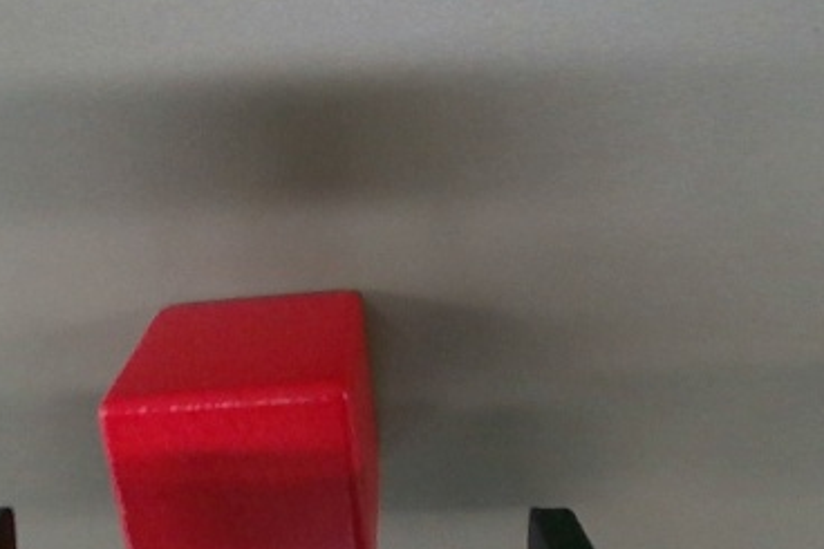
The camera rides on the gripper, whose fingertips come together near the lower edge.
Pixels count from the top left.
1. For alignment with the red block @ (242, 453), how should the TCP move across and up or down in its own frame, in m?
left 0.006 and up 0.015
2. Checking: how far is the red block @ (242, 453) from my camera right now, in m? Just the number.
0.162
